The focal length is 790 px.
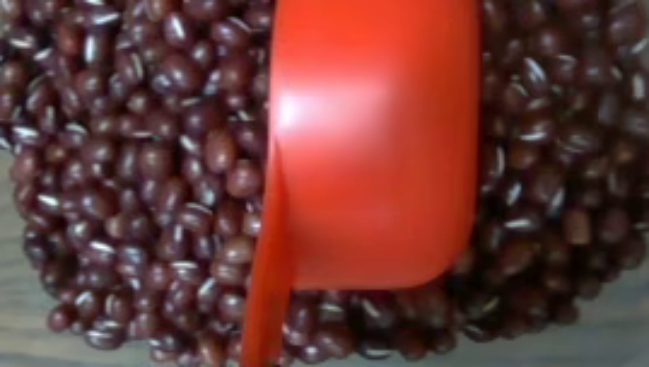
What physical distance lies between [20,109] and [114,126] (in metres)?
0.023

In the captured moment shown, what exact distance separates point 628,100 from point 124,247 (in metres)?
0.101

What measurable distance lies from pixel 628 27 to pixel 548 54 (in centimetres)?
1.5

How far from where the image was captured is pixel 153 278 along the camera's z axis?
15.7cm

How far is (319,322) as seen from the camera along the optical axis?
149mm

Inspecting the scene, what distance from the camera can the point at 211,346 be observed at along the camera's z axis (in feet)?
0.517

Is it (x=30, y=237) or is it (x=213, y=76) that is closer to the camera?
(x=213, y=76)

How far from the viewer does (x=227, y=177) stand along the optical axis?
0.145 metres

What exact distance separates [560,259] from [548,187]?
0.014 m

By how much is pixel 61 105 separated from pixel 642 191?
11.5 cm

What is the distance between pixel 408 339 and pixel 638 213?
4.8cm

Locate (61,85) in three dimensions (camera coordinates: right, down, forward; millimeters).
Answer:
(-55, -20, 159)

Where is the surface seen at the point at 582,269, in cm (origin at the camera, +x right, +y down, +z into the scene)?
(4.7, 1.5, 14.7)

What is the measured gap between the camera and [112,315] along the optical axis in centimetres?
16.5

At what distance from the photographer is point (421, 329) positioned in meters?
0.148

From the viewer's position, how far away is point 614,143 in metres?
0.144

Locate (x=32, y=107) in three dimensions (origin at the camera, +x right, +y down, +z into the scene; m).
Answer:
(-0.061, -0.016, 0.161)

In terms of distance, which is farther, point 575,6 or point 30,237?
point 30,237

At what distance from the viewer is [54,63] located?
158mm

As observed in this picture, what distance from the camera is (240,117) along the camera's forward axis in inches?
5.75
